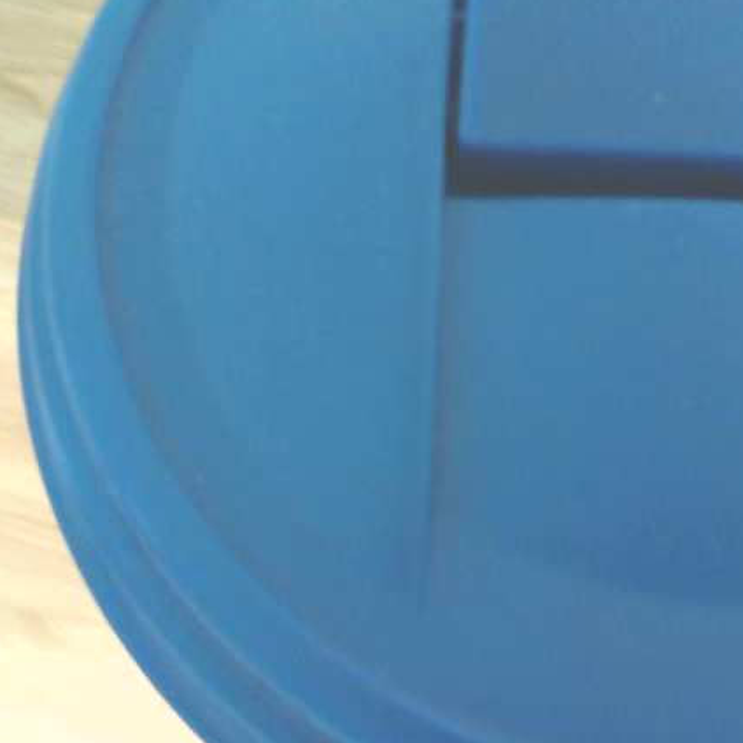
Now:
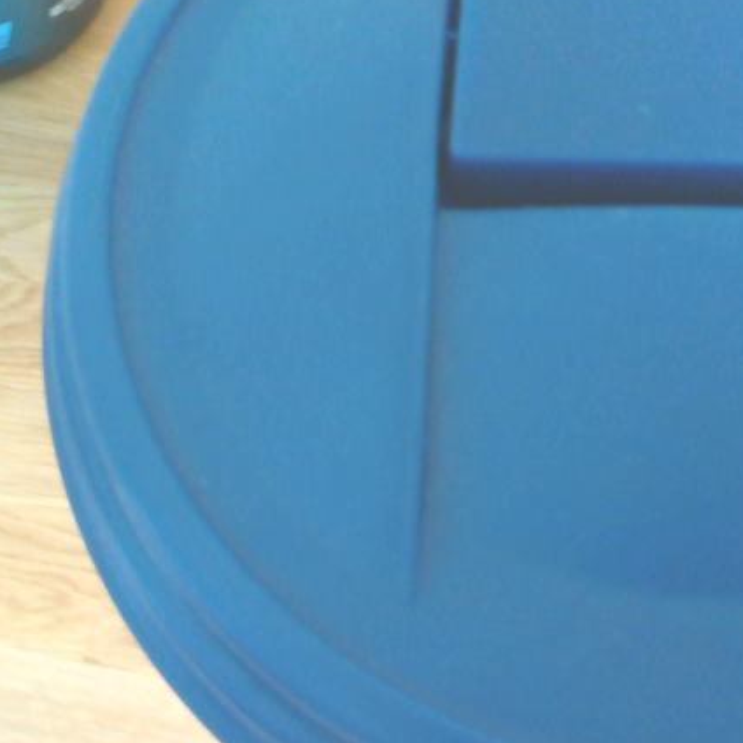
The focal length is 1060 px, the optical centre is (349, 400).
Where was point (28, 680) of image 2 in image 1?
out of view
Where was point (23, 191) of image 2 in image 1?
out of view
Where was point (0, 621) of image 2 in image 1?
out of view
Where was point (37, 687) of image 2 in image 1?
out of view
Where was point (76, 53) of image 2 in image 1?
out of view
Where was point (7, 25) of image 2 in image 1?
out of view
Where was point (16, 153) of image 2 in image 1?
out of view
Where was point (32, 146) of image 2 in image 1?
out of view
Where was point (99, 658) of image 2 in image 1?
out of view
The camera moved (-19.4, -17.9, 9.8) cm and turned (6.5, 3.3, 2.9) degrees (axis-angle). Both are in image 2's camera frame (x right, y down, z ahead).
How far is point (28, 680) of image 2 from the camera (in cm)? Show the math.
Match in image 1: out of view, so can't triangulate
Depth ≈ 38.7 cm
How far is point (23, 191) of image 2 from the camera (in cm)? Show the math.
Match in image 1: out of view, so can't triangulate
Depth ≈ 48.6 cm
